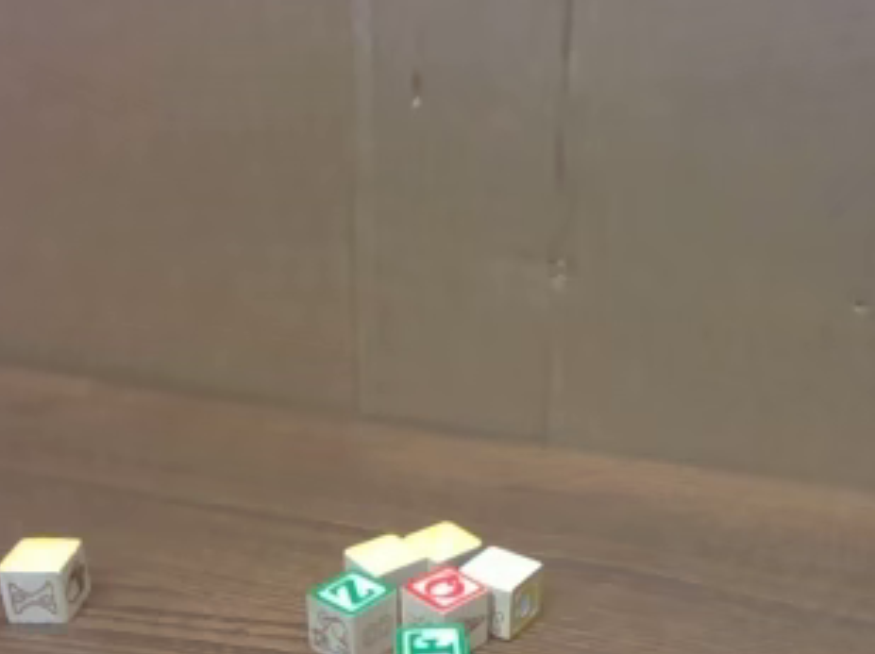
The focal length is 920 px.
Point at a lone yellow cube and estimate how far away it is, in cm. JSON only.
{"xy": [41, 576], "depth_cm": 43.1}
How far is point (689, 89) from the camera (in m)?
0.536
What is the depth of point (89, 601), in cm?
45.8
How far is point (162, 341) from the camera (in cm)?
72.4
